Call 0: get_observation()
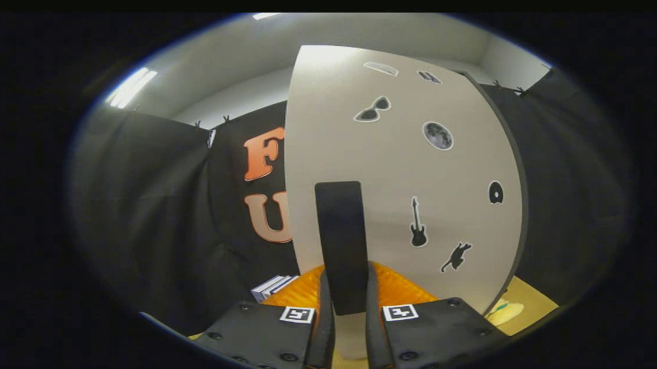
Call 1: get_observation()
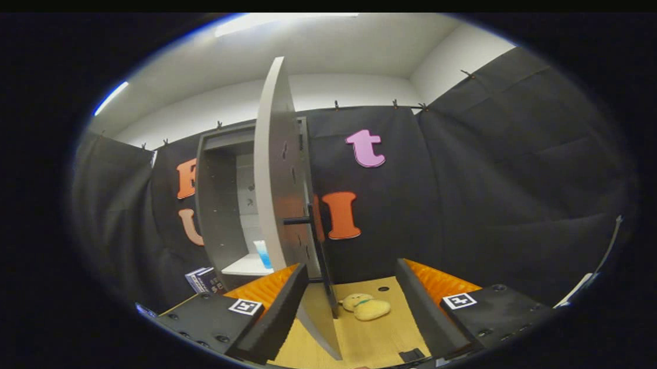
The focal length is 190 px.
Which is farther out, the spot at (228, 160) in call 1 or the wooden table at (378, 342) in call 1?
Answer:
spot at (228, 160) in call 1
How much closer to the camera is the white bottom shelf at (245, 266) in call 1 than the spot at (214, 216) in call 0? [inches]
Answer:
15.0
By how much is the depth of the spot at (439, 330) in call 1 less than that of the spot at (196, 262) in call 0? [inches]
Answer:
33.0
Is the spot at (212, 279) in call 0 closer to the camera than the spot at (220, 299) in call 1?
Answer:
No
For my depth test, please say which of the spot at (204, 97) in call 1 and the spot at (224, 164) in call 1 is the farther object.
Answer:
spot at (204, 97) in call 1
